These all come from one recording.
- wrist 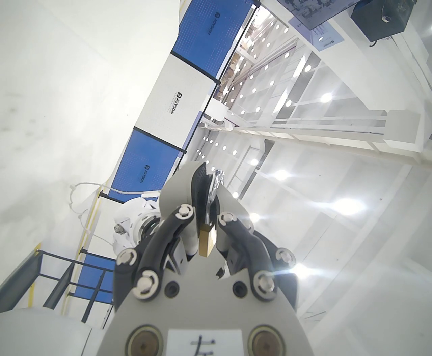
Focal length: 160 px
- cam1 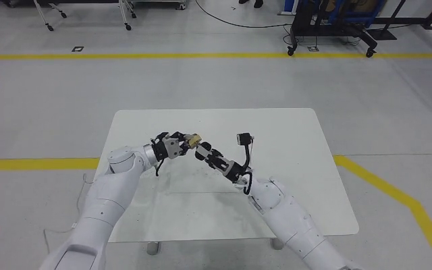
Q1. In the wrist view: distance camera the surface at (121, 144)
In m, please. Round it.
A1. 0.6 metres.

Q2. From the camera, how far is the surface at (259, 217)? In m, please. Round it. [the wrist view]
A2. 8.2 metres.

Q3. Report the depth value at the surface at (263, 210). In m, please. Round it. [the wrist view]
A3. 8.1 metres.

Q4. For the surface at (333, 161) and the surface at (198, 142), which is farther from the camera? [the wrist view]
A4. The surface at (198, 142).

